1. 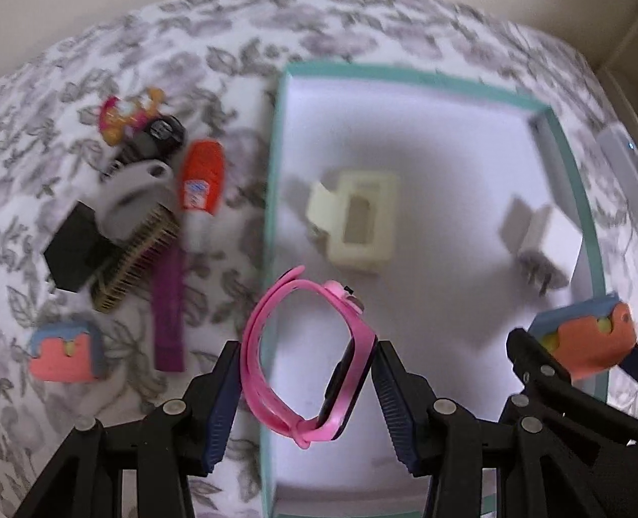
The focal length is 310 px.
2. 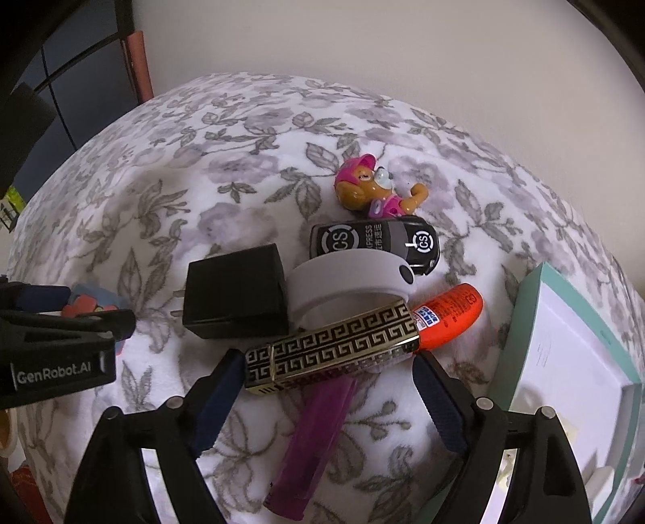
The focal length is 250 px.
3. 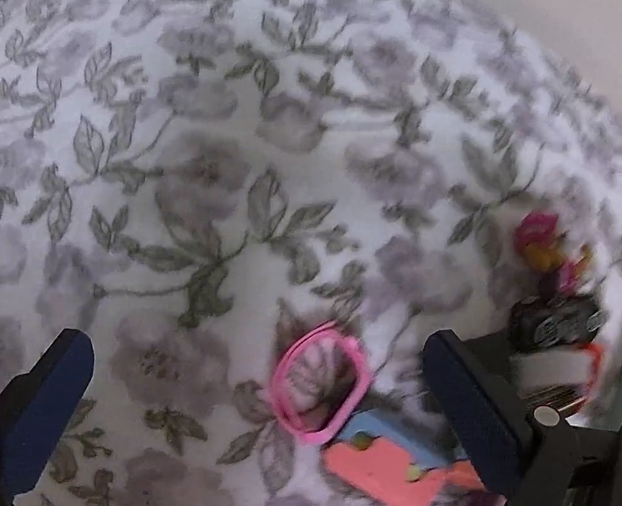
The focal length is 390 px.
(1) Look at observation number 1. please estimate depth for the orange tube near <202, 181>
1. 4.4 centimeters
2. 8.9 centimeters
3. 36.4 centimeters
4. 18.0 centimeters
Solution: 4. 18.0 centimeters
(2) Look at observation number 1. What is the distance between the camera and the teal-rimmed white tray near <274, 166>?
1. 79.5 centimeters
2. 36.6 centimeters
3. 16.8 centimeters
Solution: 3. 16.8 centimeters
